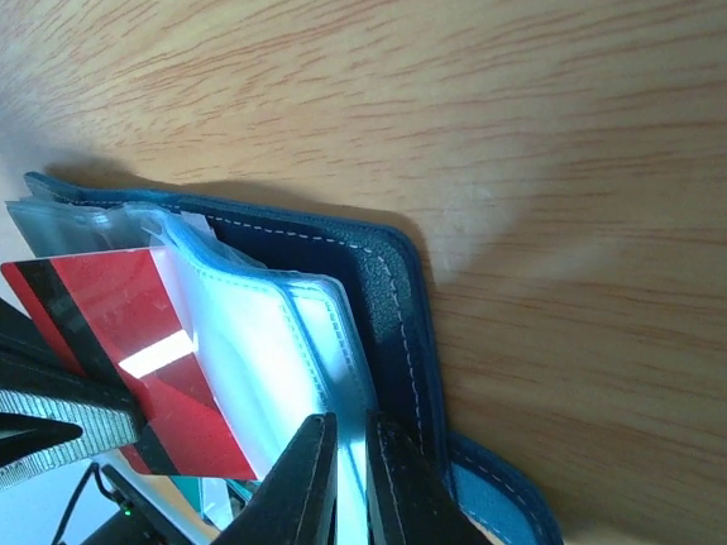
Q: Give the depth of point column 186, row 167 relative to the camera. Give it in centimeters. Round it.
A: 10 cm.
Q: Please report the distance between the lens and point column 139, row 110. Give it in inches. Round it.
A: 4 in.
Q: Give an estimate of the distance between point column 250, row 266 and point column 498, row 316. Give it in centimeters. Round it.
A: 5 cm.
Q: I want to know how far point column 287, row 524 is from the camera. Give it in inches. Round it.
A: 2 in.
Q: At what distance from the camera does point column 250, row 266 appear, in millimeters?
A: 90 mm.
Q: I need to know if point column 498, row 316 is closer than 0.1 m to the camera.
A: Yep.
